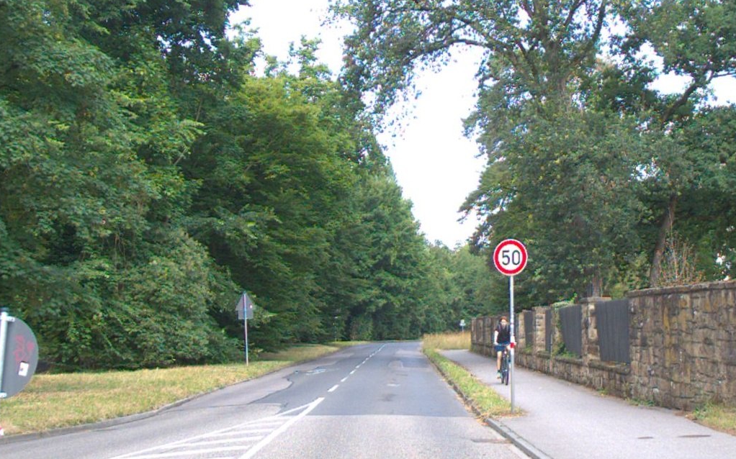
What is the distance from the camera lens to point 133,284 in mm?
41092

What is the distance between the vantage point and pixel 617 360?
24966mm

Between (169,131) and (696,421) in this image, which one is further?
(169,131)

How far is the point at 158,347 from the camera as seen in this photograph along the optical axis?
1615 inches

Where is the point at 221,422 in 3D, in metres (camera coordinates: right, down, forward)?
(-2.46, 3.09, 19.50)

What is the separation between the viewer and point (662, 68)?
5639 centimetres

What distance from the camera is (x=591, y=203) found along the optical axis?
147 feet

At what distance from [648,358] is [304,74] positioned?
55.6 m

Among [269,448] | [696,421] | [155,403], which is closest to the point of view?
[269,448]

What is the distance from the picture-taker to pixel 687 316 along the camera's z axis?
62.2 ft

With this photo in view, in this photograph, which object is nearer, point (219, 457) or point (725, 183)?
point (219, 457)

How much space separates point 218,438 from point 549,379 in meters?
15.5

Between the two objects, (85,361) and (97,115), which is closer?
(97,115)

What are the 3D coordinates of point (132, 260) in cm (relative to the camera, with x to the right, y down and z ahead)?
(-847, 108, 4230)

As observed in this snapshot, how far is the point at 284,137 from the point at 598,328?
2971cm

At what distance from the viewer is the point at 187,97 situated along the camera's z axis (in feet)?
162

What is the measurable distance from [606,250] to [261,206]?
16.5 m

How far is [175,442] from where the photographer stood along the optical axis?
15.6 metres

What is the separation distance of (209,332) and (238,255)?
425cm

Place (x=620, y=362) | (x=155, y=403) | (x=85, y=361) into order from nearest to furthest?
(x=620, y=362)
(x=155, y=403)
(x=85, y=361)

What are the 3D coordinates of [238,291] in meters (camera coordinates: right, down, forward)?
(-5.47, 2.46, 48.97)

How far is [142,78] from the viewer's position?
42178mm

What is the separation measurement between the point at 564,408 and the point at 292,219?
3563 centimetres
